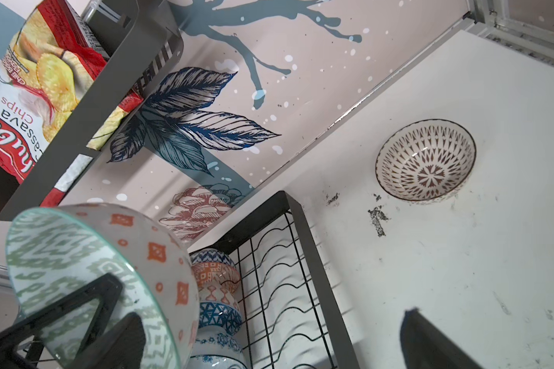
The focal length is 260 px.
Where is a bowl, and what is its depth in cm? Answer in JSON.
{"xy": [426, 155], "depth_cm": 37.3}
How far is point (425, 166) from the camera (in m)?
0.37
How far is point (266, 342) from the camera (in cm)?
40.4
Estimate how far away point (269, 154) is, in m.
0.62
